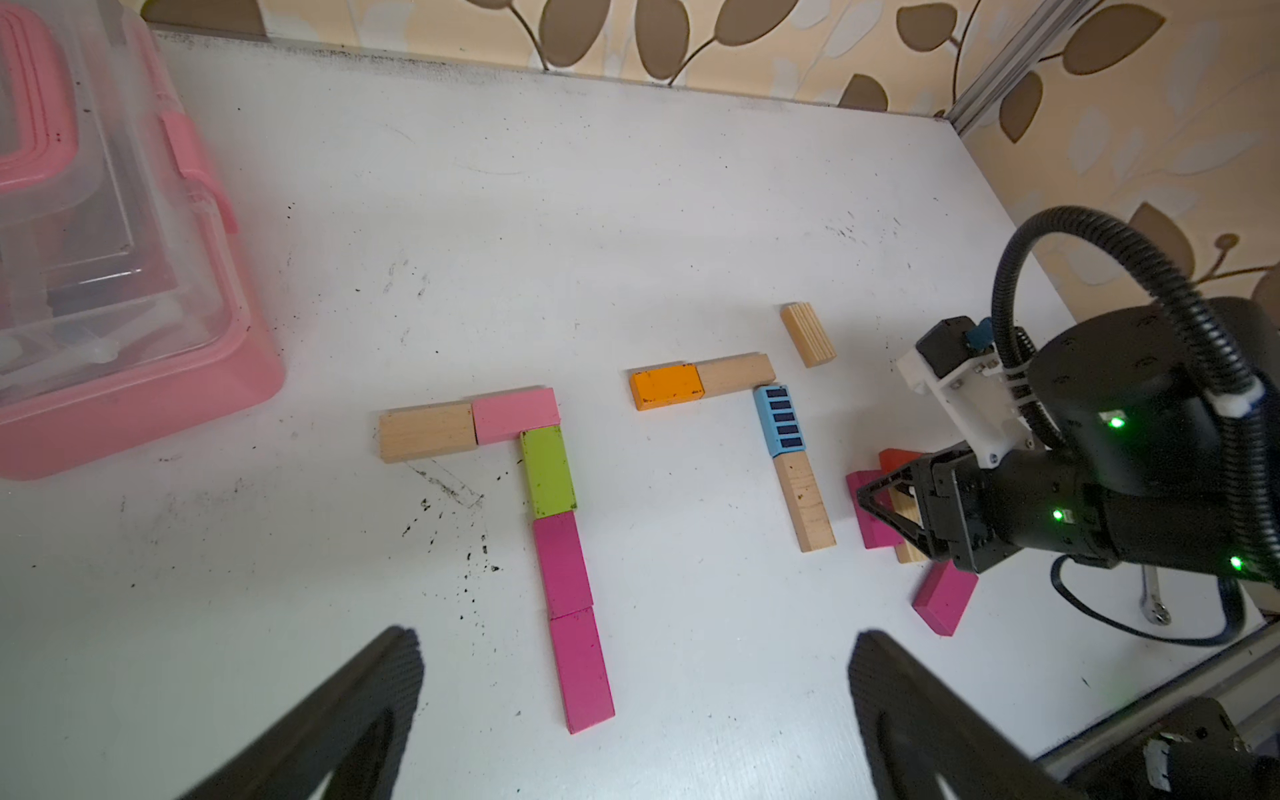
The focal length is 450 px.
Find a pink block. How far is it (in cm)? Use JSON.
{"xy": [575, 637], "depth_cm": 28.3}
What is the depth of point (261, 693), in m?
0.245
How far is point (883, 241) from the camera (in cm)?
54.3
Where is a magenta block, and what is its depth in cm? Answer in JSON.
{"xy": [944, 593], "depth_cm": 35.9}
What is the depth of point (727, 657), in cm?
31.2
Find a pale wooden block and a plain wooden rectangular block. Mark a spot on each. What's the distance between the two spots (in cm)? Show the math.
Pale wooden block: pixel (802, 323), depth ≈ 43.5 cm
Plain wooden rectangular block: pixel (415, 431), depth ≈ 30.4 cm
Difference in the image plane ≈ 32.4 cm
Depth difference = 43.5 - 30.4 = 13.1 cm
Total distance = √(difference in the image plane² + depth difference²) = √(32.4² + 13.1²) = 34.9 cm
